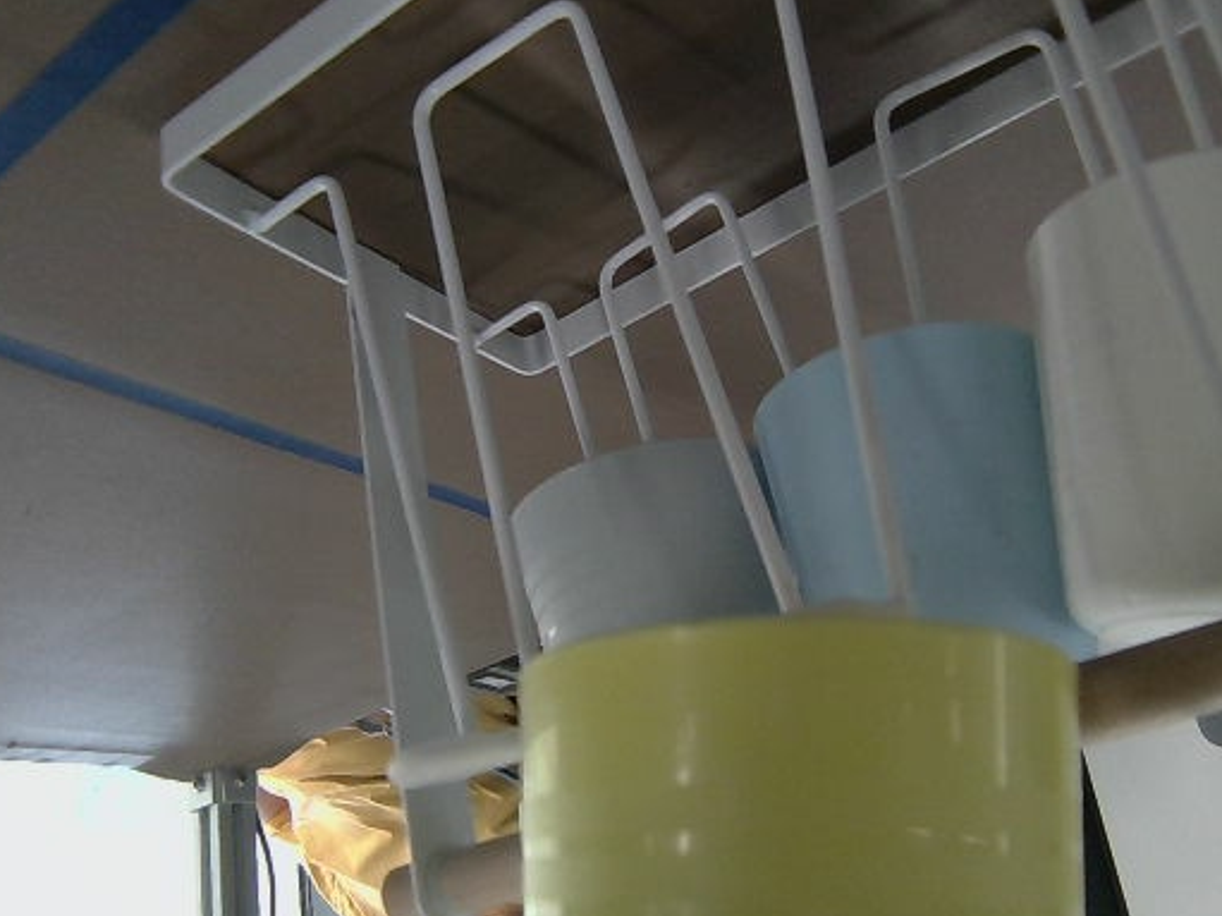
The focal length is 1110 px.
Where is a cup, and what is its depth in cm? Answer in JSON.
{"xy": [799, 823], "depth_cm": 10.3}
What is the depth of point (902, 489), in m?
0.232
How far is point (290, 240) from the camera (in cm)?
27.9
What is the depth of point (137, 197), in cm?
26.8
